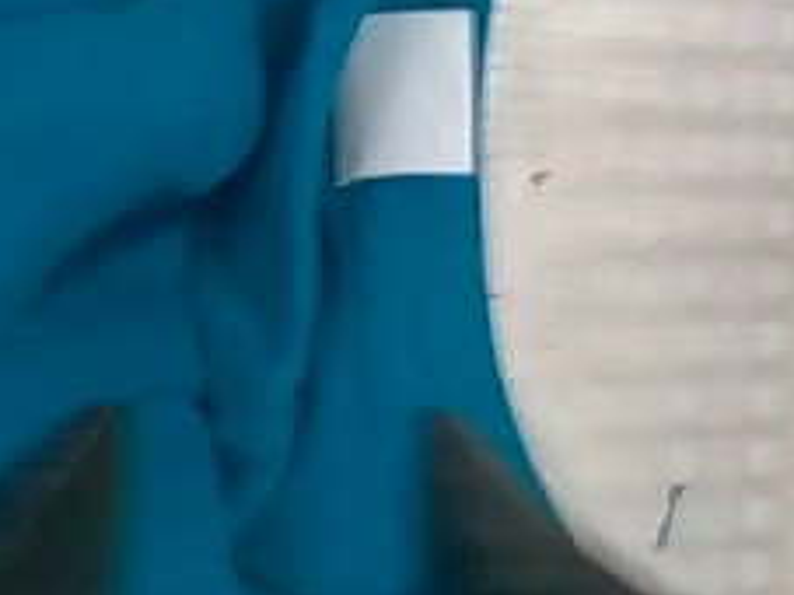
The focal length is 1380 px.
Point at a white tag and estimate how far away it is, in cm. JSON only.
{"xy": [407, 96], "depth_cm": 21.3}
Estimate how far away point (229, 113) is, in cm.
20.9
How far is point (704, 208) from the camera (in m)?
0.230
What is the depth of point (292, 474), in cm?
22.6
